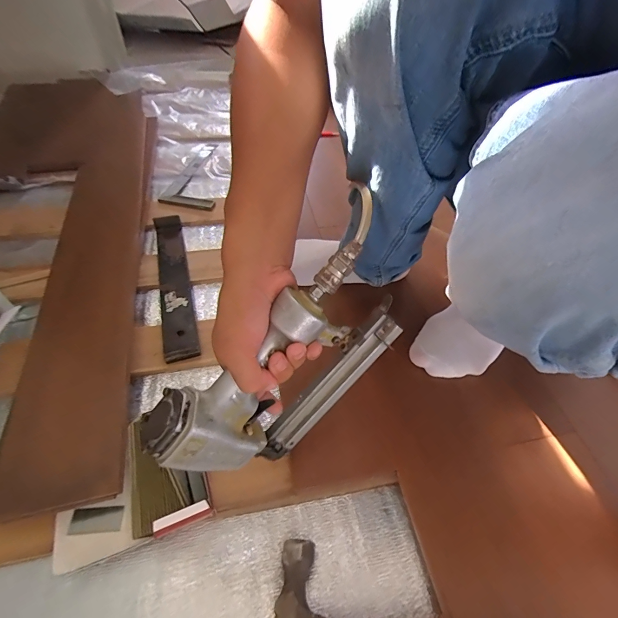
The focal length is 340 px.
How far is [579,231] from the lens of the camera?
0.456 feet

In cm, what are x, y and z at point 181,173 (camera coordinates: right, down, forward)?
(-29.1, -31.2, 79.0)

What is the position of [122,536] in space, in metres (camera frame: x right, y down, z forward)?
(-0.193, 0.236, 0.357)

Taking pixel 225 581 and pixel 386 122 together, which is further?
pixel 225 581

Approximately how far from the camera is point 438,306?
0.60 m

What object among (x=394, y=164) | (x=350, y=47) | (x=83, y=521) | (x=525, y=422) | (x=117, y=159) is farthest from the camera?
(x=117, y=159)

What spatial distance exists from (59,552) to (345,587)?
11.39 inches

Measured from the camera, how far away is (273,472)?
0.41 meters

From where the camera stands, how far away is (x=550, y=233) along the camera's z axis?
0.14 m

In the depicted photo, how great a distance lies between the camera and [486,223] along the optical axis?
166 mm

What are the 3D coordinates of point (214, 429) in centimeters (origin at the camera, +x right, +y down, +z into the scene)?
(-8.6, 10.9, 31.2)

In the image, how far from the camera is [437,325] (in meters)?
0.51

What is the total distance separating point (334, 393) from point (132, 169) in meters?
0.98

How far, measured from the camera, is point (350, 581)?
35.3cm

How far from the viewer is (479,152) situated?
210mm

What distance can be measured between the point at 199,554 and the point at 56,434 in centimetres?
22.2

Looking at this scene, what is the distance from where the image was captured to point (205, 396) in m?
0.32

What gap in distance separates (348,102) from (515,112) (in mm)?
122

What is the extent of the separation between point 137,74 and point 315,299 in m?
1.13

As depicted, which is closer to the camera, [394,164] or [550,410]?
[394,164]

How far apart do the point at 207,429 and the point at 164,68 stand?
1203mm

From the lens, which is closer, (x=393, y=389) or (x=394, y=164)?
(x=394, y=164)

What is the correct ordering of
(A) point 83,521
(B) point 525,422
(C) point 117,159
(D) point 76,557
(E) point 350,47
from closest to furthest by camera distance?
(E) point 350,47
(D) point 76,557
(A) point 83,521
(B) point 525,422
(C) point 117,159
